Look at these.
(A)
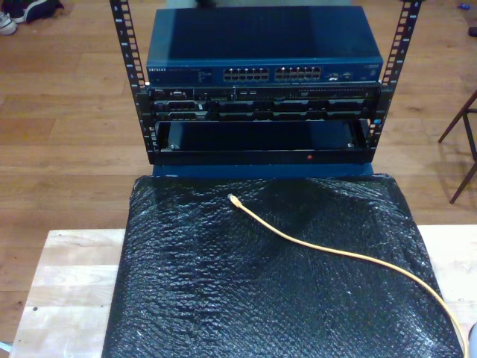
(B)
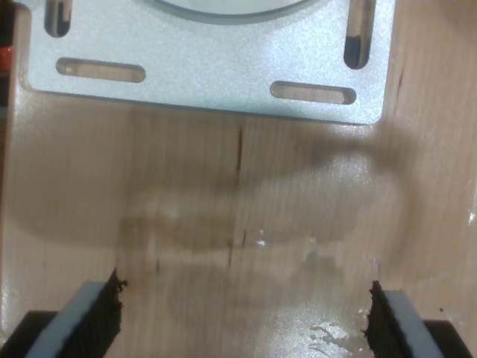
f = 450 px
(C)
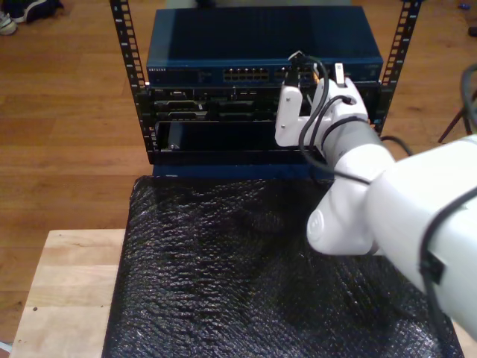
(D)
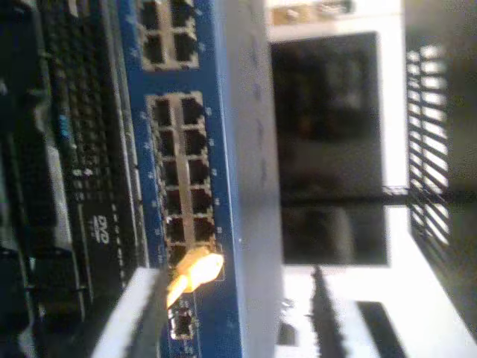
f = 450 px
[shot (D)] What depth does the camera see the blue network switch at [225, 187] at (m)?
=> 0.216 metres
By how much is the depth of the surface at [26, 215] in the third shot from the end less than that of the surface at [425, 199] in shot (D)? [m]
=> 0.332 metres
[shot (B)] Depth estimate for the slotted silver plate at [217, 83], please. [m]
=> 0.166 metres
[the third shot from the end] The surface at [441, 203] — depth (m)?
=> 0.178 metres
